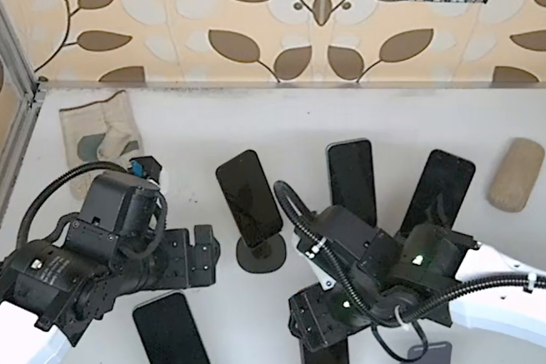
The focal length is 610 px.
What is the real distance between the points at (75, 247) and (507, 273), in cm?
37.9
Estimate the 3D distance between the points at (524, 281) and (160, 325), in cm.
46.0
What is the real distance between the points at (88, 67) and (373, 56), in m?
0.57
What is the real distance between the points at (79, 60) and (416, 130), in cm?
67.6
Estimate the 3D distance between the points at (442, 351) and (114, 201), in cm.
47.5
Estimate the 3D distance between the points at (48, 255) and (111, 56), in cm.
76.4
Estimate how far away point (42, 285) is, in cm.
49.5
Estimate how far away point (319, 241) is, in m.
0.59
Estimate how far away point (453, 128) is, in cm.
119.0
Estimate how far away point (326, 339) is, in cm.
67.5
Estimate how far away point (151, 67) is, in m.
1.24
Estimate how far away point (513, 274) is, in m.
0.52
